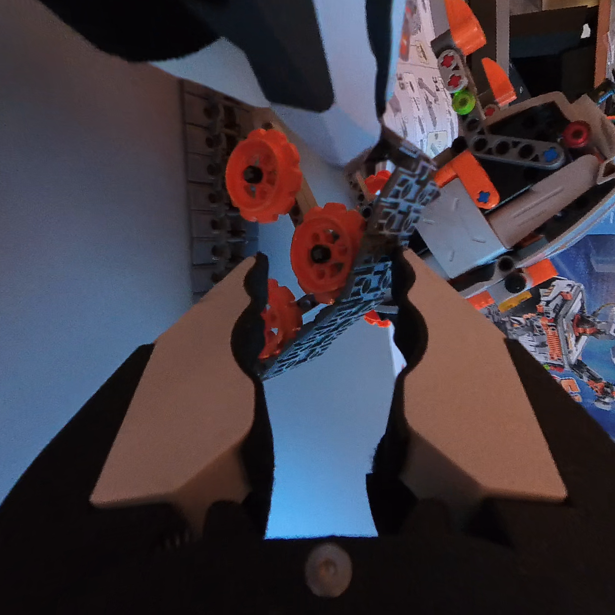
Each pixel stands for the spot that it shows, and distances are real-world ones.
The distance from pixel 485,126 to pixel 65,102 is 6 in.
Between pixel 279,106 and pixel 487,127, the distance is 4 in.
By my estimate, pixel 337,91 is 3 in from the camera.
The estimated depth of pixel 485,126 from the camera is 5 in.
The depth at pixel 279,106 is 3 in.
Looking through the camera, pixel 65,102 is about 5 in away.
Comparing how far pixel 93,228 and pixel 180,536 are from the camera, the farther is pixel 93,228.
